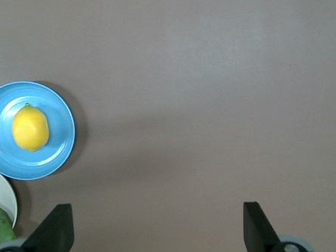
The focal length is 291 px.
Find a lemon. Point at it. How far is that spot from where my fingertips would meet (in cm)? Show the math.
Where the fingertips would meet: pixel (159, 206), depth ≈ 16.4 cm
Lemon: pixel (31, 127), depth ≈ 53.1 cm
Forward = object depth - fingertip depth = 53.1 - 16.4 = 36.7 cm
Right of the fingertips ≈ -26.0 cm
Down from the fingertips ≈ -1.0 cm
Distance = sqrt(forward^2 + right^2 + down^2) = sqrt(36.7^2 + (-26.0)^2 + (-1.0)^2) = 45.0 cm
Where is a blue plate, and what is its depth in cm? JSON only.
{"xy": [57, 156], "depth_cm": 58.3}
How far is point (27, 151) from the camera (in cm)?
58.3
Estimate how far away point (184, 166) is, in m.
0.604
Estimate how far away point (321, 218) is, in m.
0.617
